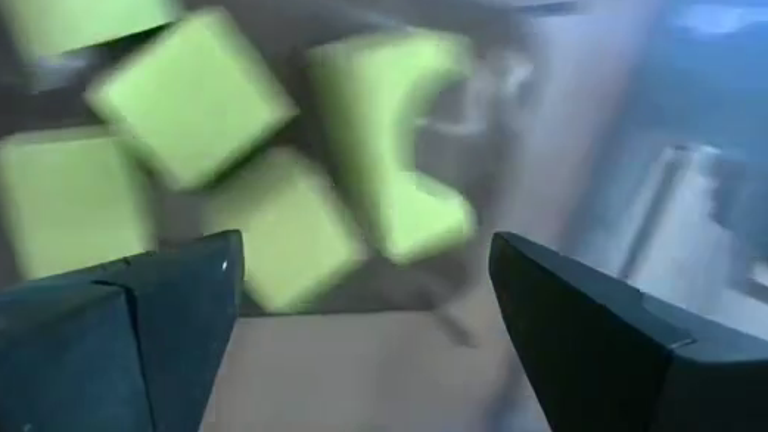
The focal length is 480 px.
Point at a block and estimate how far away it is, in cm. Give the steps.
Position in the image: (192, 99)
Edge pixels: (148, 45), (235, 159)
Apparent size = √((235 - 148)² + (159 - 45)²) = 143 px
Physical size ≈ 3.4 cm
Distance = focal length × physical size / apparent size = 480 × 3.4 / 143 = 11.4 cm
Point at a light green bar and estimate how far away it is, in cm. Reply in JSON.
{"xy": [77, 224], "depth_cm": 11.9}
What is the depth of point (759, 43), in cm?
21.7
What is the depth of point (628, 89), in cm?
19.6
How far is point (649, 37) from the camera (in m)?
0.192
